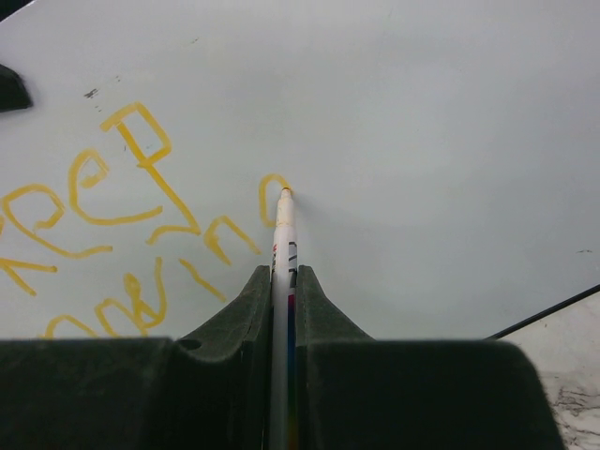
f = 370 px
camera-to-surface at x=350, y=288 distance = 21.5 centimetres
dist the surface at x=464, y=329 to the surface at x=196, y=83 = 22.5 centimetres
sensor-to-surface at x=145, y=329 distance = 21.0 centimetres
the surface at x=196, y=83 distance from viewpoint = 15.0 centimetres
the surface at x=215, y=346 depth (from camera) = 7.7 centimetres
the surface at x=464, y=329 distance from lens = 25.1 centimetres
